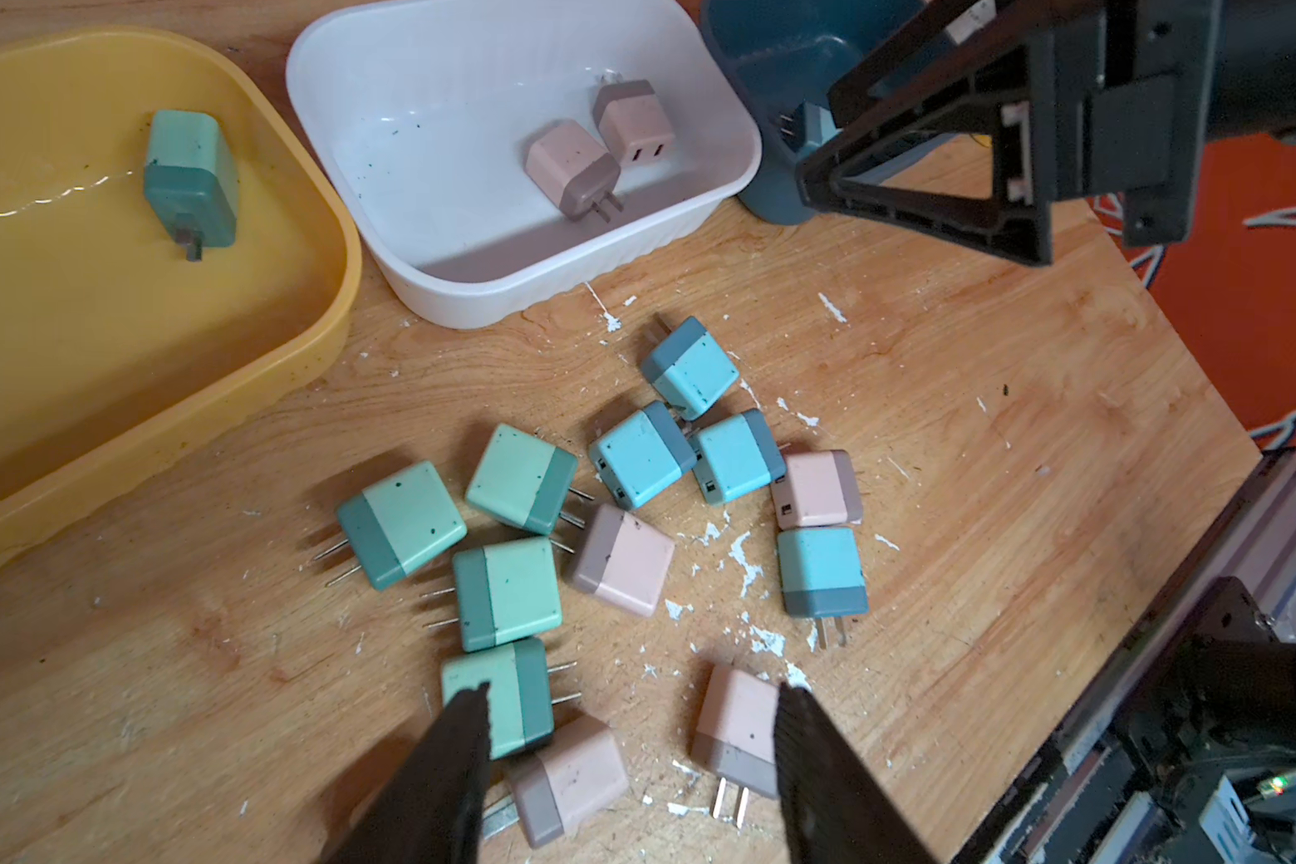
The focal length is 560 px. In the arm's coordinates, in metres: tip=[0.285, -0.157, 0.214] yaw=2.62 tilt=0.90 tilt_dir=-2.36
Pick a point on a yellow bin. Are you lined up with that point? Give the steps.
Yellow bin: pixel (78, 327)
Where the gripper would land if lowered straight down: (504, 667)
Error right in the image ≈ -0.201 m
Error up in the image ≈ 0.136 m
Image right, in the arm's axes = (cos(yaw), sin(yaw)) = (cos(2.62), sin(2.62)) = (-0.867, 0.498)
Image up, in the arm's axes = (-sin(yaw), cos(yaw)) = (-0.498, -0.867)
Move = error right × image right + error up × image up = -0.201 × (-0.867, 0.498) + 0.136 × (-0.498, -0.867) = (0.107, -0.218) m
Target = tip + move = (0.285, -0.157) + (0.107, -0.218) = (0.392, -0.375) m
Distance to move = √(0.107² + (-0.218)²) = 0.243 m
Lined up (within 0.02 m)? 0.243 ≥ 0.02, so no
